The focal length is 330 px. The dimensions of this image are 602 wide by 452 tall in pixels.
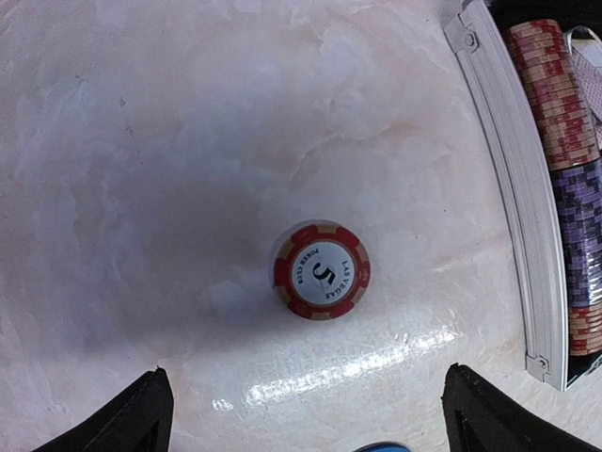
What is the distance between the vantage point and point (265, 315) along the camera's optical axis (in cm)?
13.2

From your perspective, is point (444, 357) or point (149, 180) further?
point (444, 357)

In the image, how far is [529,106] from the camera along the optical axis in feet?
0.36

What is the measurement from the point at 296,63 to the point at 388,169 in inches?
2.34

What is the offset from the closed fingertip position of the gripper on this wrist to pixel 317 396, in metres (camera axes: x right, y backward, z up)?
(0.006, -0.043, -0.027)

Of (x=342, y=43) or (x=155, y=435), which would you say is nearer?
(x=155, y=435)

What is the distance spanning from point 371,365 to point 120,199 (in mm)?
130

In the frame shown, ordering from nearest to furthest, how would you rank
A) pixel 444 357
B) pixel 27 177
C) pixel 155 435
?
pixel 155 435, pixel 27 177, pixel 444 357

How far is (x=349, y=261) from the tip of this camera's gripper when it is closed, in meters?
0.06

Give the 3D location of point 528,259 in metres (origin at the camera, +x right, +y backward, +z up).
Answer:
(0.115, -0.142, -0.017)

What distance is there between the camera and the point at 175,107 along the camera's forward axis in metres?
0.12

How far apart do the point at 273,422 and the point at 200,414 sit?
33 millimetres

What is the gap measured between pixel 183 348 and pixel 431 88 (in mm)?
160

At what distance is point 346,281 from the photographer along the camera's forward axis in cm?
13.5

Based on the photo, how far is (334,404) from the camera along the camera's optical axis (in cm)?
13.9

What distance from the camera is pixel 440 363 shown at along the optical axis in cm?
14.7

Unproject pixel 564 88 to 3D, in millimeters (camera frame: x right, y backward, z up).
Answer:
(115, -105, 60)

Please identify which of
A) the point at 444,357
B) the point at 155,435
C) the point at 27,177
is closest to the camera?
the point at 155,435

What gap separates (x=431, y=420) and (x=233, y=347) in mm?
114

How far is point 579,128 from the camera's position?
0.348 feet

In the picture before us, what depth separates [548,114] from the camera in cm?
11.3

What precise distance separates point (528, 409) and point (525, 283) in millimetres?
99

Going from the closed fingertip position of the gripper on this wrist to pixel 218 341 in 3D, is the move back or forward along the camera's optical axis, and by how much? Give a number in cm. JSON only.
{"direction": "forward", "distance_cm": 3.5}

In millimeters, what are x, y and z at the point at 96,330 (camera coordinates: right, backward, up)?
(-89, -121, -45)

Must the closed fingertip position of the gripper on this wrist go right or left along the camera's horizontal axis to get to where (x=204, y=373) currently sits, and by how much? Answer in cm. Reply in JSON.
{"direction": "left", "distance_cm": 4.3}

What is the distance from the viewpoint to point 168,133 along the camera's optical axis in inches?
4.81
